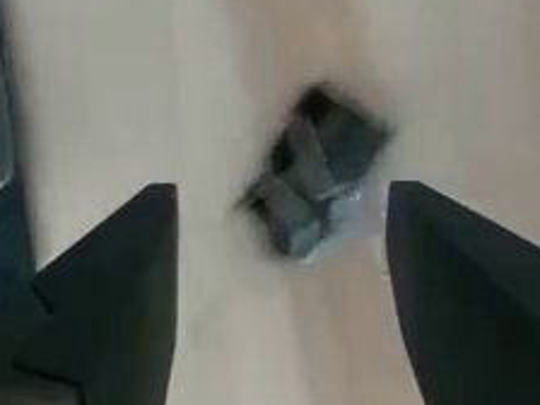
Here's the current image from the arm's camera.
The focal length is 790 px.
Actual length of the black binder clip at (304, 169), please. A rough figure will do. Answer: Somewhere around 3 centimeters.
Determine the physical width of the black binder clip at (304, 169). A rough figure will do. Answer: About 2 centimeters.
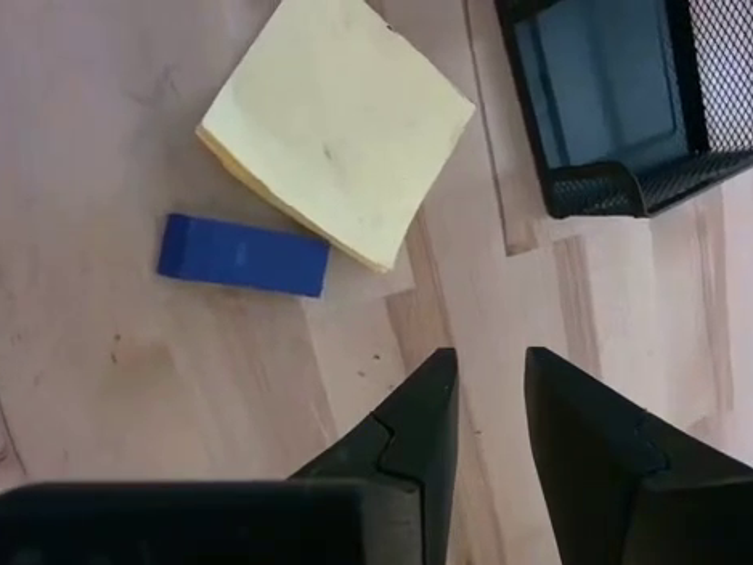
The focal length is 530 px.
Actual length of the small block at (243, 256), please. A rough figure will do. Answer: Somewhere around 5 centimeters.
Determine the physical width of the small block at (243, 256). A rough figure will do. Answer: About 2 centimeters.
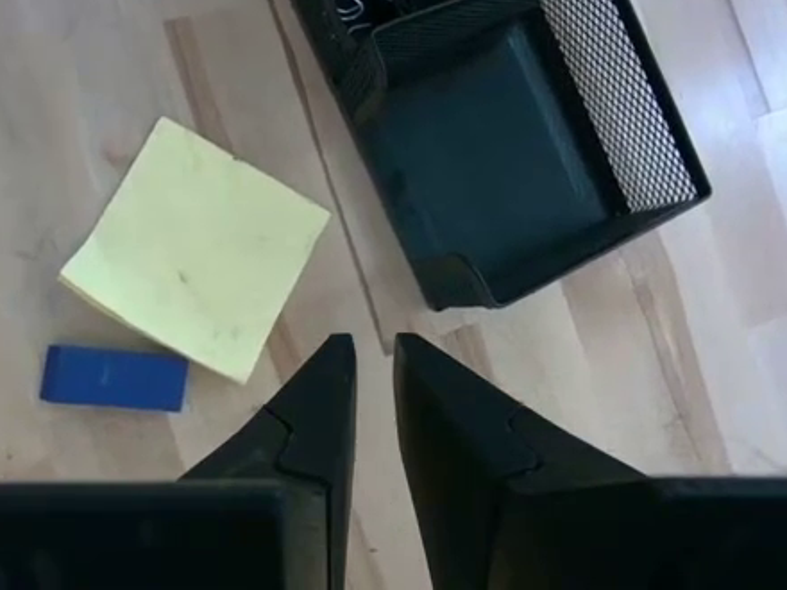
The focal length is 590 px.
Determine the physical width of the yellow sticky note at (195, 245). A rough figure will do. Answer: About 8 centimeters.
